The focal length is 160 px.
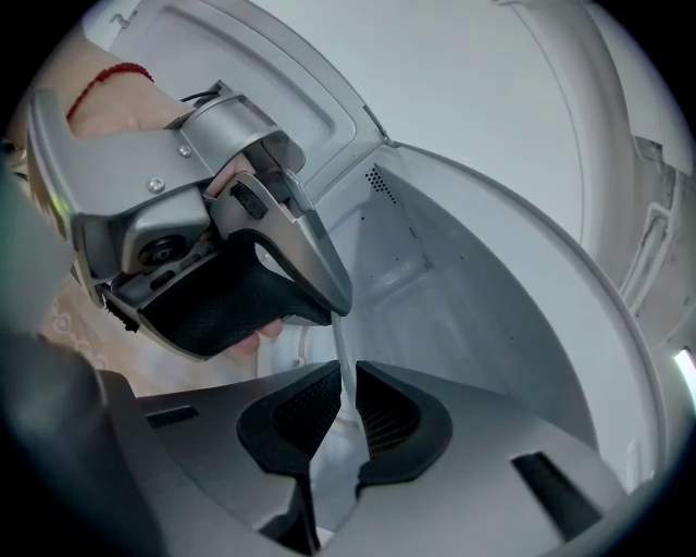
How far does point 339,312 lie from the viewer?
0.406 feet

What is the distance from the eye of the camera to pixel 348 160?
0.155 meters

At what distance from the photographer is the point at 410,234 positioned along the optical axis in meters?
0.253

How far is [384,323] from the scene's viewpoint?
36.6 cm

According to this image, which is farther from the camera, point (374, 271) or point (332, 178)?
point (374, 271)

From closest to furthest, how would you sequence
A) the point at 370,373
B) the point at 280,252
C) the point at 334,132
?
the point at 370,373, the point at 280,252, the point at 334,132

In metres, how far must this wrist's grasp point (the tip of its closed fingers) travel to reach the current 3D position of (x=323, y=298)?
0.042

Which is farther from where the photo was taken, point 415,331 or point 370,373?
point 415,331

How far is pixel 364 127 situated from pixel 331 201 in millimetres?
89

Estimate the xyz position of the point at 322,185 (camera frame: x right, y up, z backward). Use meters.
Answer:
(-0.030, 0.107, -0.172)

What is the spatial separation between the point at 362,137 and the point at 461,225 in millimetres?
141

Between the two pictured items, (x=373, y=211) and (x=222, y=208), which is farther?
(x=373, y=211)

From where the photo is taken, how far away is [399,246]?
28.3cm

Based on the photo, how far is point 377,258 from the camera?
307 millimetres

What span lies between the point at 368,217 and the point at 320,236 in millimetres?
133

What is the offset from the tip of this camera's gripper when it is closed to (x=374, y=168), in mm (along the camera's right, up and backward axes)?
(35, 174, -52)

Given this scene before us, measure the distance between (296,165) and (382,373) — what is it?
147 millimetres

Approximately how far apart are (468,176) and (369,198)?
124 mm

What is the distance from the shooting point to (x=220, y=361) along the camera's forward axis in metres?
0.123

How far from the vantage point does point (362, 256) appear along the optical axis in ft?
0.970

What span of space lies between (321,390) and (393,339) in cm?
30.6

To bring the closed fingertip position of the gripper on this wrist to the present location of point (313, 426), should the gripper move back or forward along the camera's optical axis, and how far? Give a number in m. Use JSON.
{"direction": "back", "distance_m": 0.045}

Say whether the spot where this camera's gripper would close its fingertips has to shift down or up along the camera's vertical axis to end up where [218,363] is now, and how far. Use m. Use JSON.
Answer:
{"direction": "down", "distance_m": 0.027}

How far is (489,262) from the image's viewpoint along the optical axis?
6.8cm

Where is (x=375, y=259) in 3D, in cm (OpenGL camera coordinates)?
(5.1, 3.7, -30.8)

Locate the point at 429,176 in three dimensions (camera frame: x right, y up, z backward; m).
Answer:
(0.058, 0.074, -0.101)

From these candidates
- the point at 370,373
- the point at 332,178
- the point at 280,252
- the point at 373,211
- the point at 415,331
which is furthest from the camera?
the point at 415,331
